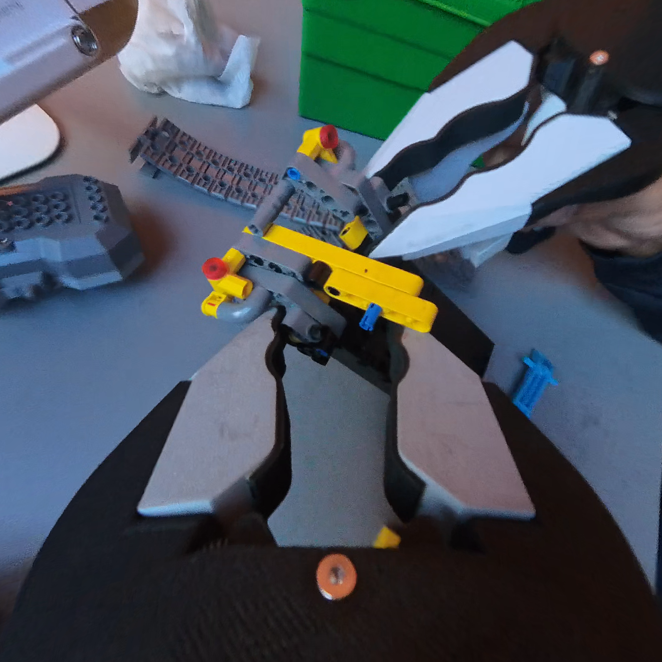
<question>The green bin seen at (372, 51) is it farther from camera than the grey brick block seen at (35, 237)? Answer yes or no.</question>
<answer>Yes.</answer>
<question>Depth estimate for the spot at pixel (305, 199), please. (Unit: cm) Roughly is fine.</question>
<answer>Its depth is about 25 cm.</answer>
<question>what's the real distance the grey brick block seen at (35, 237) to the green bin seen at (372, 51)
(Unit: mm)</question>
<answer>Best guess: 240 mm.</answer>
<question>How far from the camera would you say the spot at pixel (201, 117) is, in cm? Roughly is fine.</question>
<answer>About 28 cm.</answer>
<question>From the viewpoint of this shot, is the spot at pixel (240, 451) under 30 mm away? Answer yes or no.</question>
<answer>No.</answer>
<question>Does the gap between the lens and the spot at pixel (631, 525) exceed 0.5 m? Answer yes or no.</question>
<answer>No.</answer>
